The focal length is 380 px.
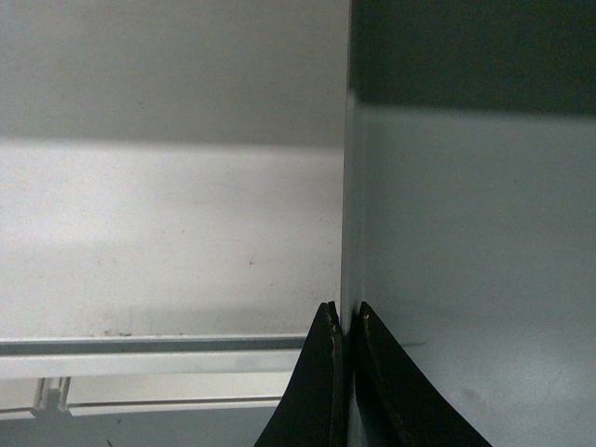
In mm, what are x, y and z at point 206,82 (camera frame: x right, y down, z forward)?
(-74, -108, 276)

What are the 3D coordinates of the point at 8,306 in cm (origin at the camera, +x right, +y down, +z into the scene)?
(-16.4, 4.2, 20.6)

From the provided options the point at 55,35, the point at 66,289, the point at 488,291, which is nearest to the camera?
the point at 488,291

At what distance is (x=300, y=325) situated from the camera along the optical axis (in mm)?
210

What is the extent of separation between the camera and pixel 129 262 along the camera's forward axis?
8.65 inches

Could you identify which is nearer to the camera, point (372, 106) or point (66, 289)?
point (372, 106)

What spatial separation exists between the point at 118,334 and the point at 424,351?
0.565 feet

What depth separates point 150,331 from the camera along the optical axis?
20.8 cm

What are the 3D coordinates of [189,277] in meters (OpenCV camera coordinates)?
(-0.068, 0.027, 0.219)

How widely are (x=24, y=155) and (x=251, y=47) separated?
17.5cm

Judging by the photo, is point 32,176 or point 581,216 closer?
point 581,216

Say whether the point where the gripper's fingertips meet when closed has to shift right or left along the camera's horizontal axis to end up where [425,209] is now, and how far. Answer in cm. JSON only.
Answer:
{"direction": "right", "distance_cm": 2.7}

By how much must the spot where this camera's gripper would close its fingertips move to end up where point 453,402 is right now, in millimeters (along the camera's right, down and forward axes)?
(24, 16, -17)

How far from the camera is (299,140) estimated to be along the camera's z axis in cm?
26.0

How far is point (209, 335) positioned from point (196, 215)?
73mm

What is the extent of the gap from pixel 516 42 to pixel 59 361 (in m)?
0.259

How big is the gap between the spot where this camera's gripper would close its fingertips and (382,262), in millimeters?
22

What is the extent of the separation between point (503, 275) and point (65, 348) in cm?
21.5

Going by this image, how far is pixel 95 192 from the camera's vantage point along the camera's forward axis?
0.236 metres

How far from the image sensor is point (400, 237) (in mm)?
113

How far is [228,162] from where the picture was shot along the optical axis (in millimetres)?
249

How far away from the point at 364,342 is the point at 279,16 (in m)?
0.302

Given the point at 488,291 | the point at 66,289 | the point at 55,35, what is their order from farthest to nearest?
the point at 55,35 → the point at 66,289 → the point at 488,291

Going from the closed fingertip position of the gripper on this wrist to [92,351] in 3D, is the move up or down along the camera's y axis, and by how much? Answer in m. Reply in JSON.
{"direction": "down", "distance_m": 0.043}

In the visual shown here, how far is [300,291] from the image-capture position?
21.9cm

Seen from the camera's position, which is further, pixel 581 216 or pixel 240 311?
pixel 240 311

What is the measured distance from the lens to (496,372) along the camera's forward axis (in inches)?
4.14
